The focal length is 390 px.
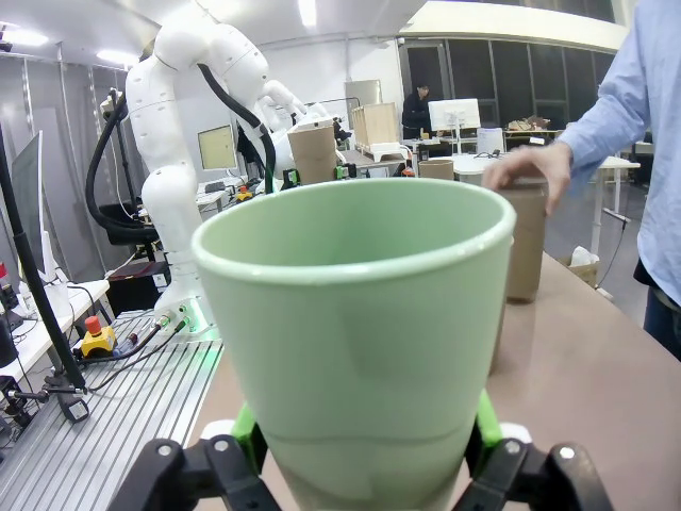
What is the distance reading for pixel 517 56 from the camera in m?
5.497

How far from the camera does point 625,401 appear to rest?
312 millimetres

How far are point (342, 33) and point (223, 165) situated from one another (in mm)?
3778

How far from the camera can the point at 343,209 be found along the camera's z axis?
13.1 cm

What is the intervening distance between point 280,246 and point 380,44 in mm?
6610

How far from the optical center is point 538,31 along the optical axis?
5.286m

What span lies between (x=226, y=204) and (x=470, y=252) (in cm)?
251.2

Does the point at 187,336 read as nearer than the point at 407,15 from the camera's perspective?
Yes

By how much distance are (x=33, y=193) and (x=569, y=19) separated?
26.473 ft

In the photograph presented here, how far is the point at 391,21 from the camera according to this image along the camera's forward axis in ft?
15.599

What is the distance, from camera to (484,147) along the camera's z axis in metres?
4.857

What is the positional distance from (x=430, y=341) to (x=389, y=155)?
7.606 feet

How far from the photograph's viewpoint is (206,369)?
737 millimetres

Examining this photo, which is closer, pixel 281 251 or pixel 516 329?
pixel 281 251

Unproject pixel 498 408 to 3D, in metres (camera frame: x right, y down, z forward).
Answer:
(0.166, 0.147, 0.359)

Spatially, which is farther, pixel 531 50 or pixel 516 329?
pixel 531 50

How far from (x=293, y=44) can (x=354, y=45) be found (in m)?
1.015

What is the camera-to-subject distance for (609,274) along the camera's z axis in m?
2.329

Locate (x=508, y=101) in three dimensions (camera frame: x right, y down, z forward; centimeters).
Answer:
(293.6, -292.9, 579.8)

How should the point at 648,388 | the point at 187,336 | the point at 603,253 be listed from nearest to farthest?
the point at 648,388
the point at 187,336
the point at 603,253

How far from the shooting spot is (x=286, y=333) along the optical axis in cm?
7.2

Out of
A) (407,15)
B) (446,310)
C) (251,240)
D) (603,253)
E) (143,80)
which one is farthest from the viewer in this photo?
(407,15)

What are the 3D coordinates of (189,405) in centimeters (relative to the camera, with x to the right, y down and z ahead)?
(-27.9, 25.2, 63.7)
